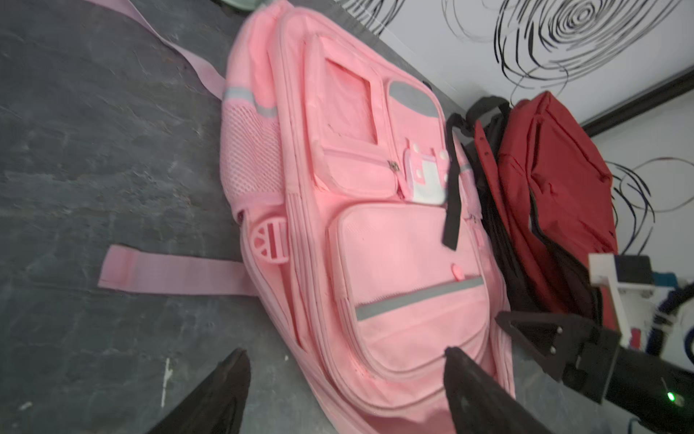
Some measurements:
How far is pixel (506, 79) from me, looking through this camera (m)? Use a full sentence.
Measured from the camera, pixel (506, 79) is 0.591 m away.
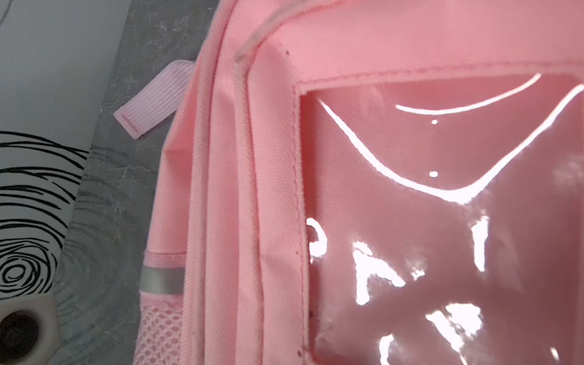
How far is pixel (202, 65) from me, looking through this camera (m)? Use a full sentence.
Measured from the camera, pixel (202, 65) is 0.129 m away.
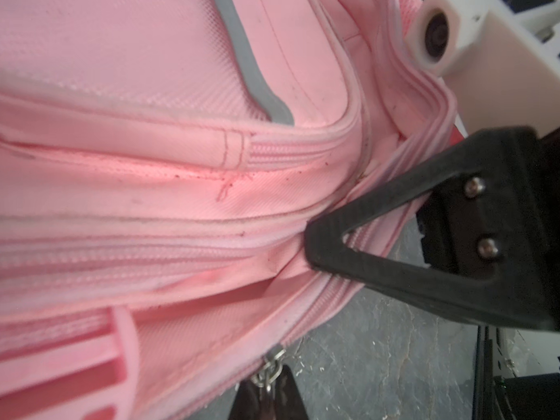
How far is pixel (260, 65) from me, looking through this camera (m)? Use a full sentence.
Measured from the camera, pixel (260, 65) is 0.111 m away.
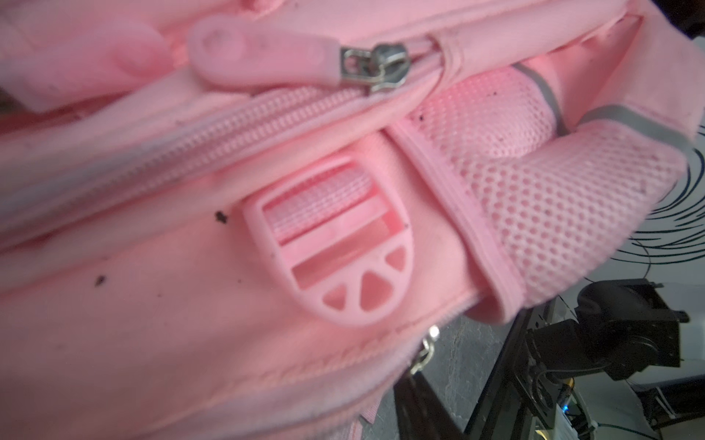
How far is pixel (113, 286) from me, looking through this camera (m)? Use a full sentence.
Measured from the camera, pixel (113, 286) is 0.055 m away.
